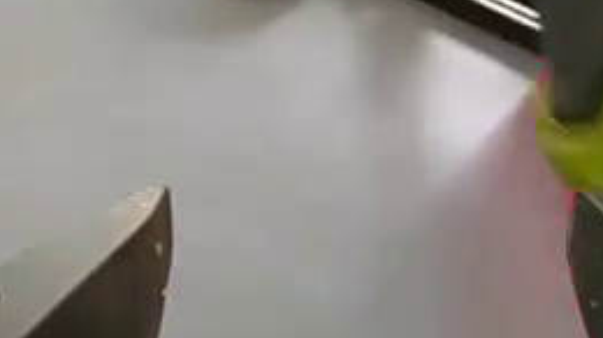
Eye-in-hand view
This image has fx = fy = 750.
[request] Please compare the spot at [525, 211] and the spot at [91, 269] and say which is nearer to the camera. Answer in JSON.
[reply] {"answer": "spot at [91, 269]"}
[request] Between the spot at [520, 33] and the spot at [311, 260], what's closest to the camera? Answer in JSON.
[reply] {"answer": "spot at [311, 260]"}
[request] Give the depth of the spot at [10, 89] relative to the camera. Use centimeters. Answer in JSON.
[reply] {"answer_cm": 34.3}
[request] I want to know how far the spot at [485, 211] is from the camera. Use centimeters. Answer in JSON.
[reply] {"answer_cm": 41.3}
